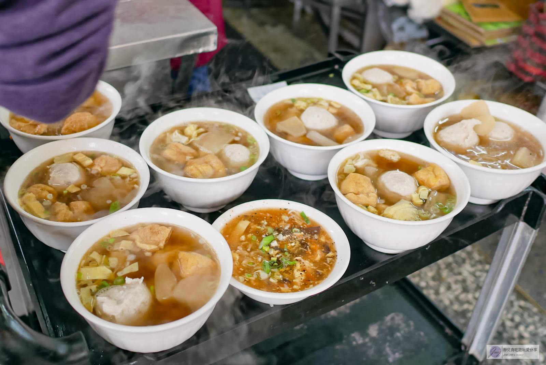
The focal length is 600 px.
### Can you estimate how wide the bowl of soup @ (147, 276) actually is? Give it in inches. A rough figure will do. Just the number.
6

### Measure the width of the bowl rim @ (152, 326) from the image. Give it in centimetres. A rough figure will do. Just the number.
14

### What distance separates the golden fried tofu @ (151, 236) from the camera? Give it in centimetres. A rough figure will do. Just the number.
58

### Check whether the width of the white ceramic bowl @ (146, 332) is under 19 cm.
yes

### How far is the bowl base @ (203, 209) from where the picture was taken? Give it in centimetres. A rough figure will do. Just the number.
66

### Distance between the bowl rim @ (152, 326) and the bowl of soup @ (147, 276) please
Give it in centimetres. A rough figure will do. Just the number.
7

